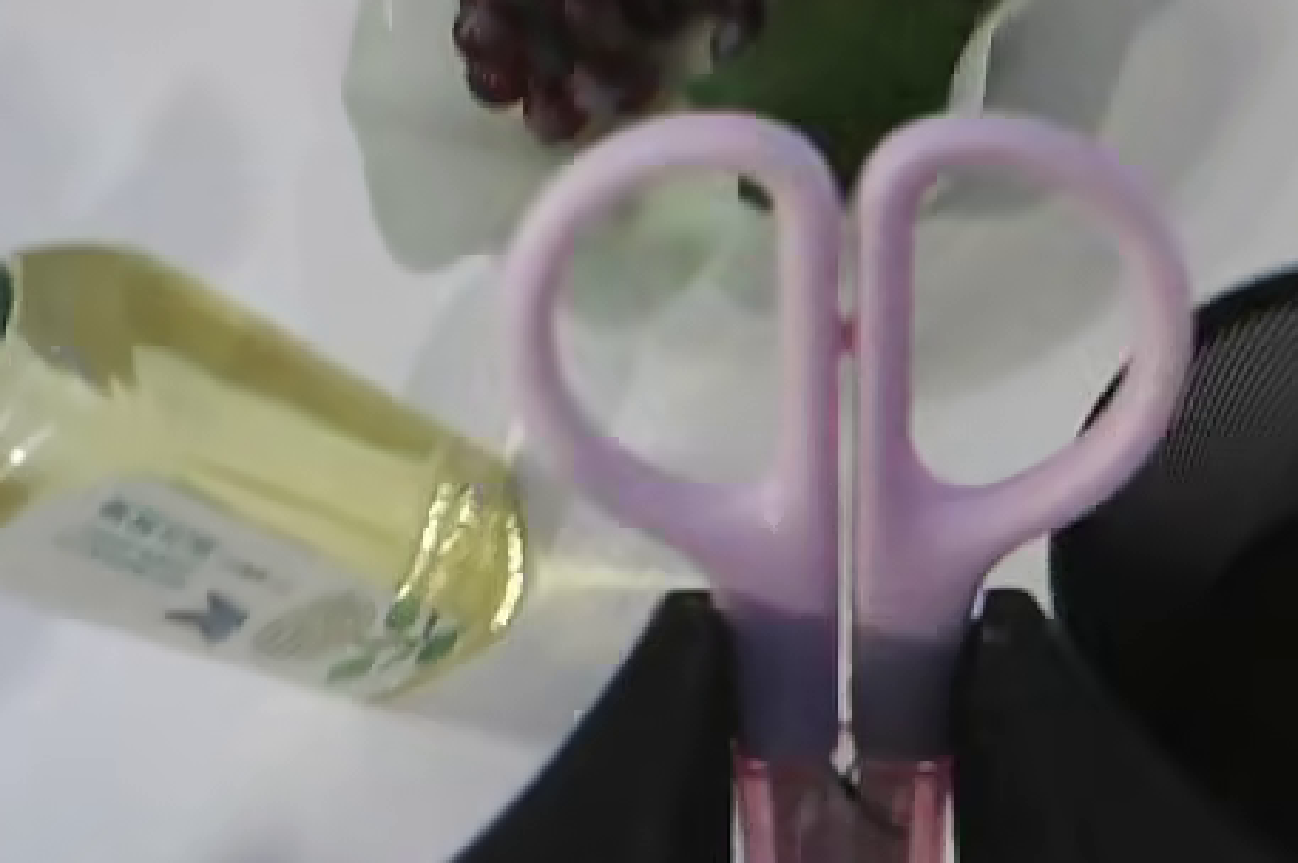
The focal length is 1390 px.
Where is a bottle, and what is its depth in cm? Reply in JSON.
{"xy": [197, 495], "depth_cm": 27.5}
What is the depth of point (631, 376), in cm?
38.2
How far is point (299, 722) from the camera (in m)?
0.379
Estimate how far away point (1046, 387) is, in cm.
33.0
